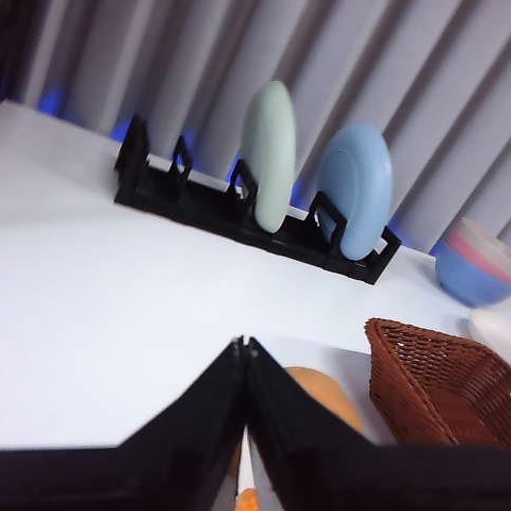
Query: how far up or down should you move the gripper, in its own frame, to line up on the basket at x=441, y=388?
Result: down by 9.3 inches
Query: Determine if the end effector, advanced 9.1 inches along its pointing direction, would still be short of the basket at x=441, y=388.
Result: yes
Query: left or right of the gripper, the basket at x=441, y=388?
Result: right
